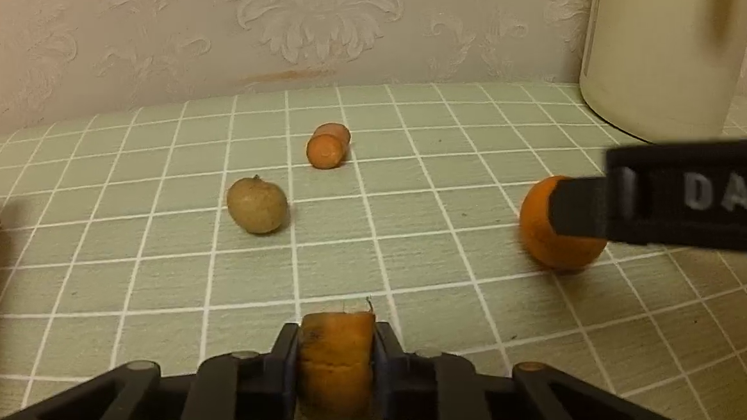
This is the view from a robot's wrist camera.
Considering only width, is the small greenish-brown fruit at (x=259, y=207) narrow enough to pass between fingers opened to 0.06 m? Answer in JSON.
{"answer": true}
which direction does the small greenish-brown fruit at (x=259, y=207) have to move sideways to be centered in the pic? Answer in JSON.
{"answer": "right"}
